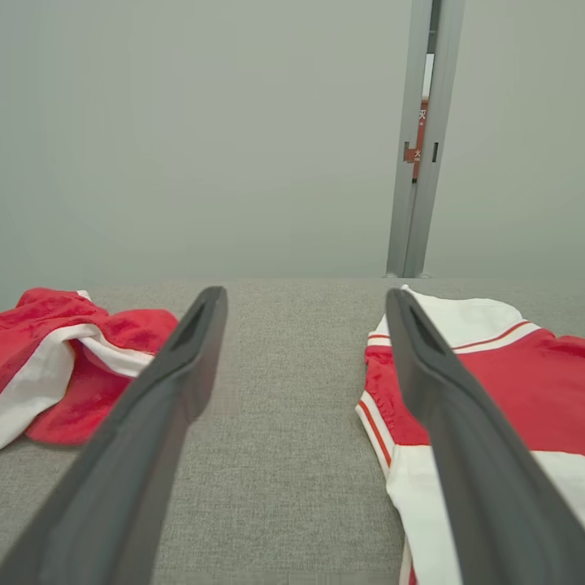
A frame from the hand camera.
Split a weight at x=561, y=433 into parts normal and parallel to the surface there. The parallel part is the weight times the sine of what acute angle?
5°.
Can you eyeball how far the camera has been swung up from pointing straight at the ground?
59°.
